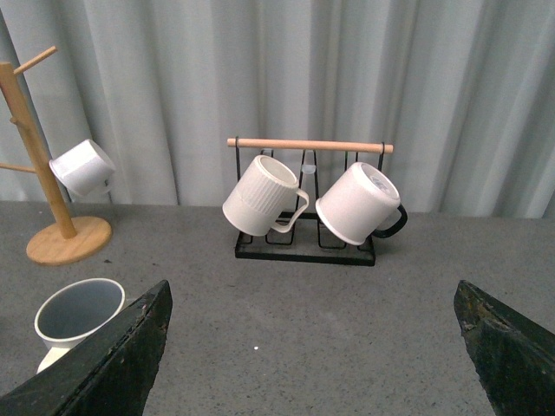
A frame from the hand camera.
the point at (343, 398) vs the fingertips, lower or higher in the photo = lower
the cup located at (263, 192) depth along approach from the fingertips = 0.350 metres
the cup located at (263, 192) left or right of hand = left
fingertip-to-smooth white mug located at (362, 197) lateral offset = 0.103 metres right
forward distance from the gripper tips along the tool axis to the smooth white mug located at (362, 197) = 0.329 metres
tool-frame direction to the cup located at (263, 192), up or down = down
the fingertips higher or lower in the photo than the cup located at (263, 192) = lower
